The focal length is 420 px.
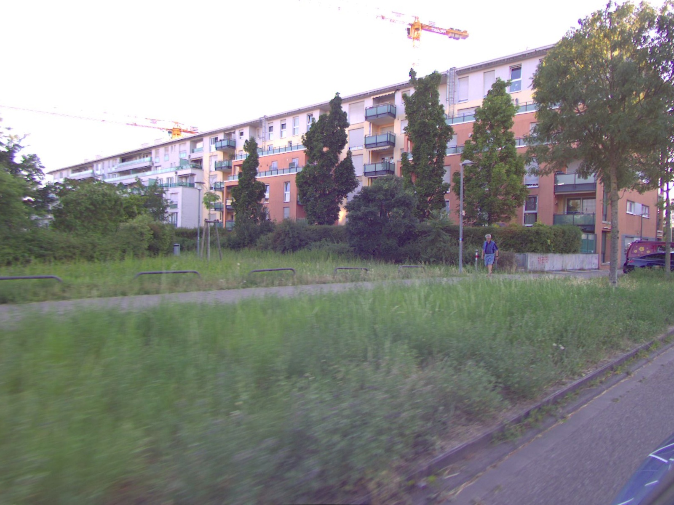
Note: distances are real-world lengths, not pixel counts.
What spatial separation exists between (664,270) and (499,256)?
21.2 feet

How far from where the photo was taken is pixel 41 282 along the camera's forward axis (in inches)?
320

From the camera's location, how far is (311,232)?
30.0 m

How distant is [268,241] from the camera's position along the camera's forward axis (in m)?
30.6

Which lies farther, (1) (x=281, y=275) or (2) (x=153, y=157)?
(2) (x=153, y=157)

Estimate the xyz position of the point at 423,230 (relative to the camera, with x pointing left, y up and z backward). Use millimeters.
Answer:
(-5159, 1261, -25216)

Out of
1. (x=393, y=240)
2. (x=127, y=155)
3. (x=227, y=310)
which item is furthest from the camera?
(x=127, y=155)

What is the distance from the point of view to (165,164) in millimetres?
69759

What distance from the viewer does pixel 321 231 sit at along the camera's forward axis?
31.3 metres

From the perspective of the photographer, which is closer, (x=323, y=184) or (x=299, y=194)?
(x=323, y=184)

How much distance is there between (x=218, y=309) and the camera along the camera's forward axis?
18.6 ft

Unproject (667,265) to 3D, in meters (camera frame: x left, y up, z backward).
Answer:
(-14.59, -0.55, -18.88)

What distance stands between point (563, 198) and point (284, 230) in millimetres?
20998

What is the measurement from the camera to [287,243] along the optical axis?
28.5 metres

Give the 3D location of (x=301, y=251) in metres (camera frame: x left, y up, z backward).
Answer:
(2.09, 0.06, -24.63)

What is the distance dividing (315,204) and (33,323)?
30.9 meters

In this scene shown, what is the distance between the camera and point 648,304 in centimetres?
802

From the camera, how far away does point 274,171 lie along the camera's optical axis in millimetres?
49187

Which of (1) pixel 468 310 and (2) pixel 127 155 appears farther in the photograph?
(2) pixel 127 155

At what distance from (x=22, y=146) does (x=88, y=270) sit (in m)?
73.1

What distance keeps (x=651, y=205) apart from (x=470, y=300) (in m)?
39.8

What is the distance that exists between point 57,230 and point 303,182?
73.6ft

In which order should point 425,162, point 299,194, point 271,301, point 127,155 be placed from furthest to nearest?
1. point 127,155
2. point 299,194
3. point 425,162
4. point 271,301
